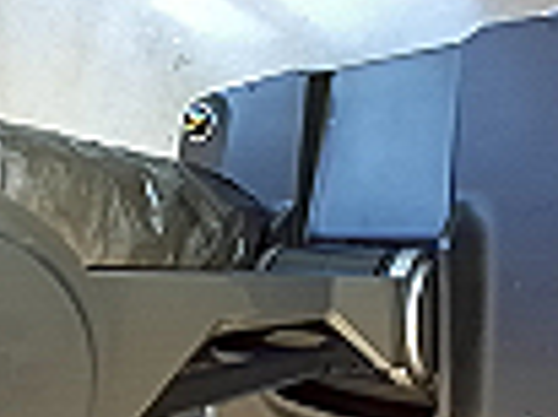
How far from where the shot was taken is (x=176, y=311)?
21.9 centimetres

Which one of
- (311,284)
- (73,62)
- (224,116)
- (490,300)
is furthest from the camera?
(73,62)

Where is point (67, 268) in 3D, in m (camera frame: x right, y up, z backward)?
(-0.077, -0.022, -0.184)

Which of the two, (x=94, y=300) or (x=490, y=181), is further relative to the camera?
(x=490, y=181)

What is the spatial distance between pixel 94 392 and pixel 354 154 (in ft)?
1.402

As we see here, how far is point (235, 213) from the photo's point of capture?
52.2cm

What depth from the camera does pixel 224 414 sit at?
0.601 meters

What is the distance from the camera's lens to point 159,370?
0.212 metres

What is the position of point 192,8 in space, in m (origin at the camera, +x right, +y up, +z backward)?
(-0.193, 0.450, -1.104)

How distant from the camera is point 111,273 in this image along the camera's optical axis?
0.667 feet

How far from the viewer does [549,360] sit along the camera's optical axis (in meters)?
0.388

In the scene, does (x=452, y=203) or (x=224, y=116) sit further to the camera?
(x=224, y=116)

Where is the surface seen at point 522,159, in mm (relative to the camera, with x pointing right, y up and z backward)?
(214, 43, -419)

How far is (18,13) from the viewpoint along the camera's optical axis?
1.583m

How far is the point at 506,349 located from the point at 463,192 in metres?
0.141

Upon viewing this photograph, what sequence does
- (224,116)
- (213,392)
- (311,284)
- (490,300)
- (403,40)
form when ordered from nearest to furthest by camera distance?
1. (213,392)
2. (311,284)
3. (490,300)
4. (224,116)
5. (403,40)

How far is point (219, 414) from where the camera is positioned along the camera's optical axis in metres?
0.609

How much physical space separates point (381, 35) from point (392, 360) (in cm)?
60.6

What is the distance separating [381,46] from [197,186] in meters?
0.495

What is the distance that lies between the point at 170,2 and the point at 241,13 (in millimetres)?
229

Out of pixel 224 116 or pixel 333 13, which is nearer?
pixel 224 116

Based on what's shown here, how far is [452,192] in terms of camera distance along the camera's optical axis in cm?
45.0

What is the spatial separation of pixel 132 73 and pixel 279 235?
810 mm
